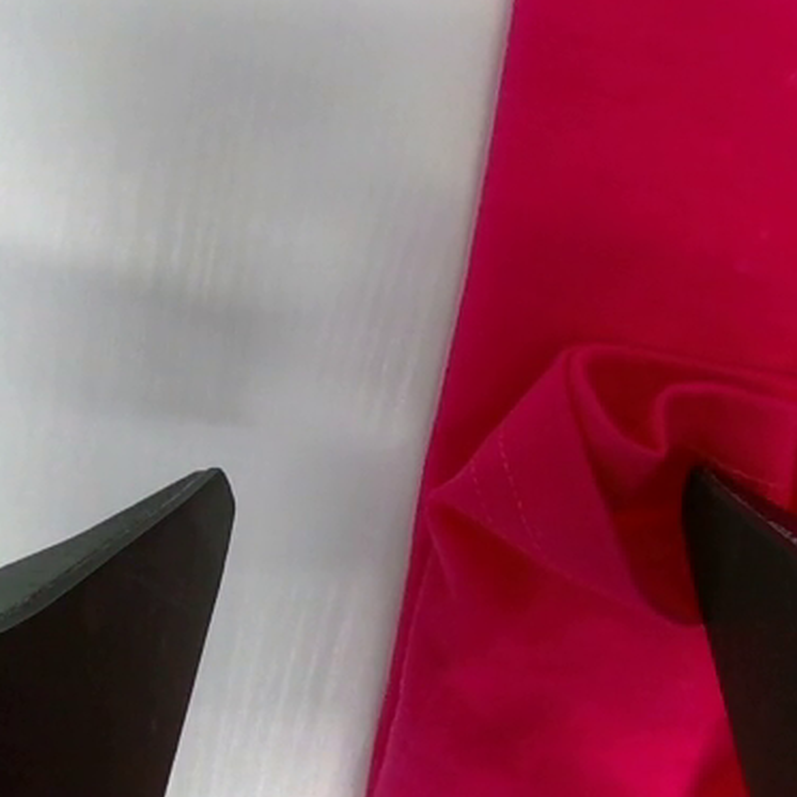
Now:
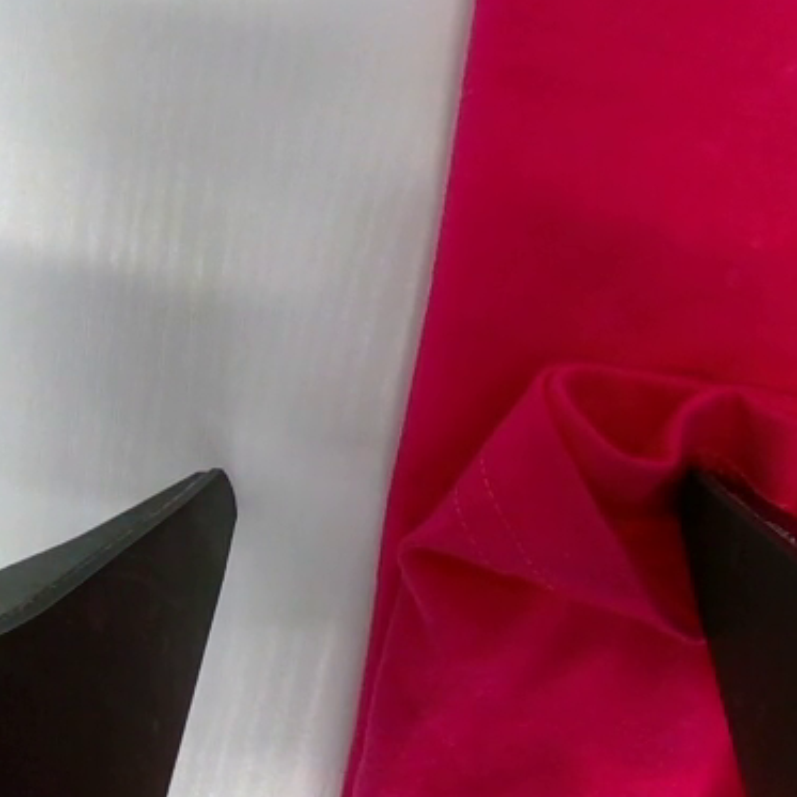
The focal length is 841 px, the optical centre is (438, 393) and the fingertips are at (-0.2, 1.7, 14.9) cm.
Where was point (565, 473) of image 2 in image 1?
[573, 454]
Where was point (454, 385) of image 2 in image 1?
[487, 358]
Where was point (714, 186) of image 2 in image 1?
[727, 184]
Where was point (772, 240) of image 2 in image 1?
[781, 231]
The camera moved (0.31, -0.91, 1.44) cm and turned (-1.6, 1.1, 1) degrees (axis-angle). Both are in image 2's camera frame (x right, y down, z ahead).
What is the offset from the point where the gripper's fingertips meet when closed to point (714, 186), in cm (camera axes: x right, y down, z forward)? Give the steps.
In image 1: (727, 184)
Lens distortion: small
Without the rotation = (727, 184) rotated by (1.6, -1.1, -1) degrees = (707, 155)
Parallax in y = 155 − 186 = -31 px
Pixels from centre = 155 − 393 = -238 px
Depth = (focal length × move down − pixels from centre × move ahead) ÷ parallax = (841 × (-0.91) − (-238) × 1.44) ÷ (-31) = (-765.31 − (-342.72)) ÷ (-31) = -422.59 ÷ (-31) = 13.6 cm
Right of the camera = (x − centre x) × depth ÷ focal length = (714 − 438) × 13.6 ÷ 841 = 4.5 cm
Down from the camera = (y − centre y) × depth ÷ focal length = (186 − 393) × 13.6 ÷ 841 = -3.3 cm
From the fingertips = (right, down, depth) − fingertips = (4.5, -3.3, 13.6) − (-0.2, 1.7, 14.9) = (4.7, -5.0, -1.3) cm
Between the fingers? no
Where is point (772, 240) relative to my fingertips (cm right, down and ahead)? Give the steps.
In image 1: (781, 231)
Lens distortion: small
Without the rotation = (781, 231) rotated by (1.6, -1.1, -1) degrees = (761, 202)
Parallax in y = 202 − 240 = -38 px
Pixels from centre = 202 − 393 = -191 px
Depth = (focal length × move down − pixels from centre × move ahead) ÷ parallax = (841 × (-0.91) − (-191) × 1.44) ÷ (-38) = (-765.31 − (-275.04)) ÷ (-38) = -490.27 ÷ (-38) = 12.9 cm
Right of the camera = (x − centre x) × depth ÷ focal length = (772 − 438) × 12.9 ÷ 841 = 5.1 cm
Down from the camera = (y − centre y) × depth ÷ focal length = (240 − 393) × 12.9 ÷ 841 = -2.3 cm
From the fingertips = (right, down, depth) − fingertips = (5.1, -2.3, 12.9) − (-0.2, 1.7, 14.9) = (5.3, -4.0, -2.0) cm
Between the fingers? no
